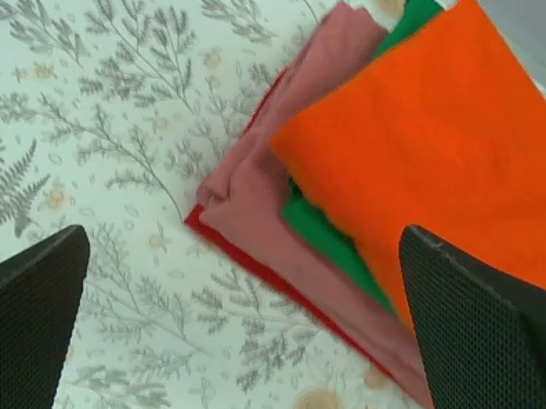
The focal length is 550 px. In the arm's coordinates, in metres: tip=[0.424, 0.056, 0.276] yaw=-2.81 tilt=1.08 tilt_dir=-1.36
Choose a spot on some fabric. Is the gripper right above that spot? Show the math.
Fabric: pixel (242, 195)
Where the gripper would land: (167, 260)
Error right in the image ≈ 0.037 m
Error up in the image ≈ 0.036 m
Image right, in the arm's axes = (cos(yaw), sin(yaw)) = (cos(-2.81), sin(-2.81)) = (-0.946, -0.326)
Image up, in the arm's axes = (-sin(yaw), cos(yaw)) = (0.326, -0.946)
Move = error right × image right + error up × image up = 0.037 × (-0.946, -0.326) + 0.036 × (0.326, -0.946) = (-0.023, -0.046) m
Target = tip + move = (0.424, 0.056) + (-0.023, -0.046) = (0.401, 0.010) m
Distance to move = √((-0.023)² + (-0.046)²) = 0.051 m
Lined up (within 0.02 m)? 0.051 ≥ 0.02, so no
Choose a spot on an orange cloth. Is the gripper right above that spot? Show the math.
Orange cloth: pixel (443, 140)
Where the gripper would land: (167, 260)
Error right in the image ≈ 0.147 m
Error up in the image ≈ 0.067 m
Image right, in the arm's axes = (cos(yaw), sin(yaw)) = (cos(-2.81), sin(-2.81)) = (-0.946, -0.326)
Image up, in the arm's axes = (-sin(yaw), cos(yaw)) = (0.326, -0.946)
Move = error right × image right + error up × image up = 0.147 × (-0.946, -0.326) + 0.067 × (0.326, -0.946) = (-0.117, -0.111) m
Target = tip + move = (0.424, 0.056) + (-0.117, -0.111) = (0.307, -0.055) m
Distance to move = √((-0.117)² + (-0.111)²) = 0.161 m
Lined up (within 0.02 m)? 0.161 ≥ 0.02, so no
